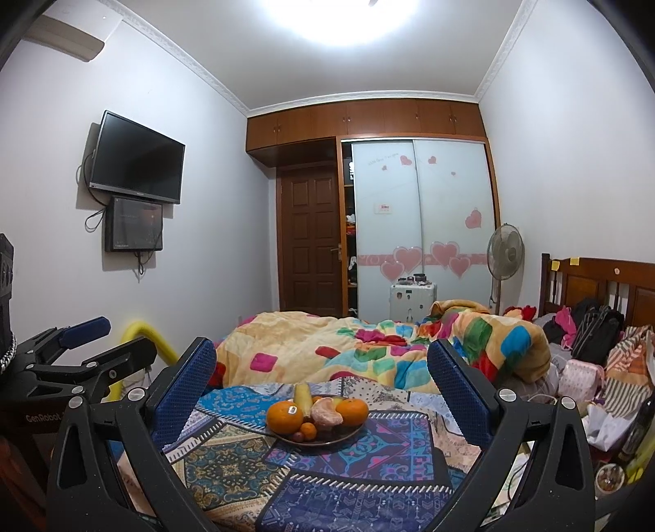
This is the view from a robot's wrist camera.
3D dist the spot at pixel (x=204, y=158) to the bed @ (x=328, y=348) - 1.81 metres.
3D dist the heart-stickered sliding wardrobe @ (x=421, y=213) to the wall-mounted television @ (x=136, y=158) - 2.26 metres.
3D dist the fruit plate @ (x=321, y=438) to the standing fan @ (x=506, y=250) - 1.84 metres.
